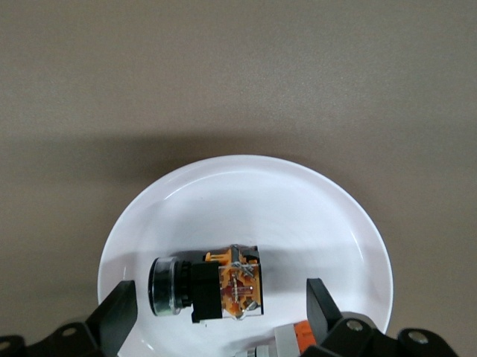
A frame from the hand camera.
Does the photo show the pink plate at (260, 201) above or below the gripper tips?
The pink plate at (260, 201) appears above the gripper tips in the photo.
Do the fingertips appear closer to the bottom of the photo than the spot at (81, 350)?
No.
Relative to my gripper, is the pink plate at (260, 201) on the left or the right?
Confirmed: right.
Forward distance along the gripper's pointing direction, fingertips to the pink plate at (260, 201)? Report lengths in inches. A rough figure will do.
That'd be 1 in.
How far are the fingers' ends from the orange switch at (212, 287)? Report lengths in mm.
About 6 mm from the orange switch at (212, 287).
